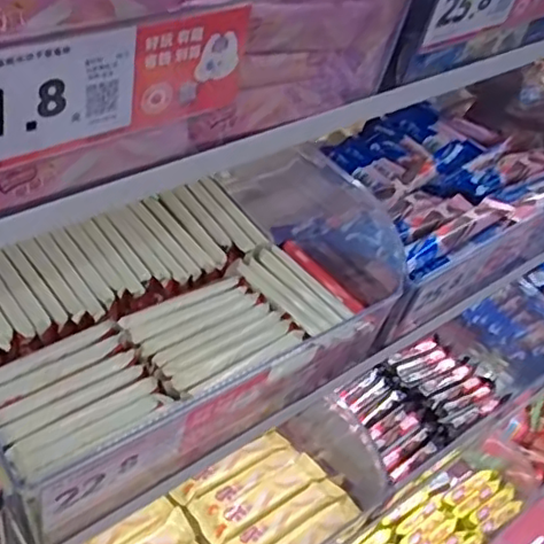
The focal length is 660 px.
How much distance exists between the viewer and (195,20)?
330mm

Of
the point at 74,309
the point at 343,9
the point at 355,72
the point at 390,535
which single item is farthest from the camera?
the point at 390,535

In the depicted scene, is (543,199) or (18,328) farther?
(543,199)

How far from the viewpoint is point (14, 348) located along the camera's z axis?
479 mm

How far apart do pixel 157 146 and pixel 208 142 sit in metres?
0.039

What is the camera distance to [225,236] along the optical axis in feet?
2.014

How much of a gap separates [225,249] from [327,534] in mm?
327

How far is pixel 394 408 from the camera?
0.783 metres

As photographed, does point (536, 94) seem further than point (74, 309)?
Yes

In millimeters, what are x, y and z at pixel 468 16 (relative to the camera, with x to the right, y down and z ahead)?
(143, -186, 496)

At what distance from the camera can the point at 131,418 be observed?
456mm

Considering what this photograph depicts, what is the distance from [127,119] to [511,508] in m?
0.885

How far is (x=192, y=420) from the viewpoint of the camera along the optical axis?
434 millimetres

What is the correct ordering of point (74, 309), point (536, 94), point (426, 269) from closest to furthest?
point (74, 309)
point (426, 269)
point (536, 94)

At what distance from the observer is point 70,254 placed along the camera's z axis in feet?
1.809

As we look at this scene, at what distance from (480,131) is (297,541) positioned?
52.0 centimetres

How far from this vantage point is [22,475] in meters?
0.409

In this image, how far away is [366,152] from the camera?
82.5cm

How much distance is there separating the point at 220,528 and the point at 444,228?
1.241 ft

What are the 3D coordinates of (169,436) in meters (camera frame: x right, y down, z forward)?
(-0.067, 0.107, 0.423)

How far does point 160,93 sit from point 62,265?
0.802ft

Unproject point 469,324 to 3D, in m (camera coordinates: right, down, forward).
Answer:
(0.288, 0.077, 0.983)

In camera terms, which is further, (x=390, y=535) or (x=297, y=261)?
(x=390, y=535)
